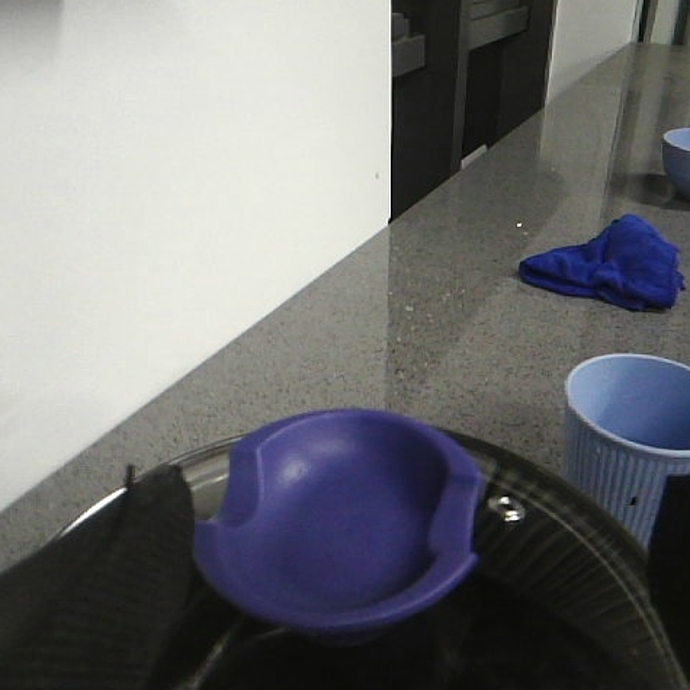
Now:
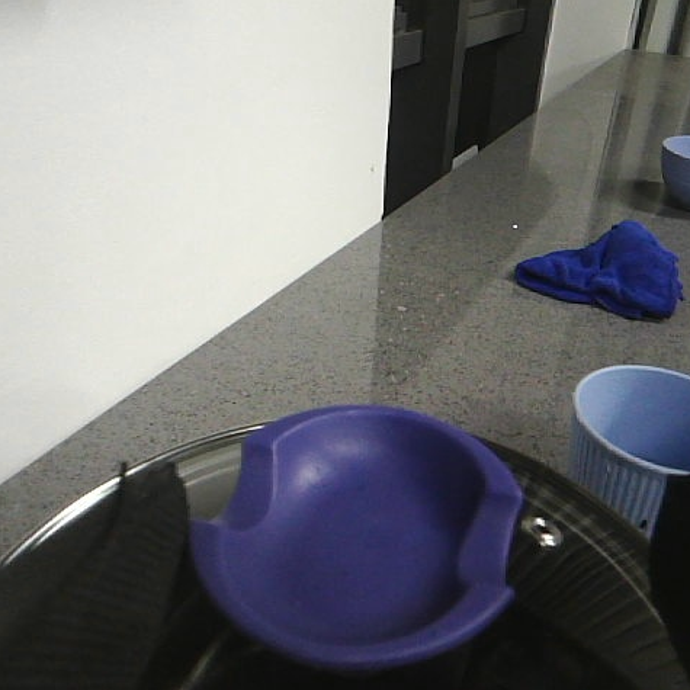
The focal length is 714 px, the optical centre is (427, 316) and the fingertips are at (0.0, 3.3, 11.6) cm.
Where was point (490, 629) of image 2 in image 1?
[459, 589]
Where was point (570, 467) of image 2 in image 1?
[564, 451]
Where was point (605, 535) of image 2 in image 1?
[566, 508]
